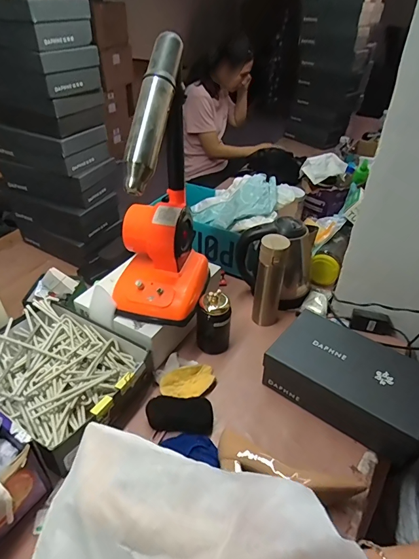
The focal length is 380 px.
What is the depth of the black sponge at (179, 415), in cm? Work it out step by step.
Edge pixels: (145, 413), (213, 417)
Actual size ≈ 13.4 cm
Size in pixels = √((213 - 145)² + (417 - 413)²) = 68 px
Depth = focal length × actual size / size in pixels = 380 × 13.4 / 68 = 74.9 cm
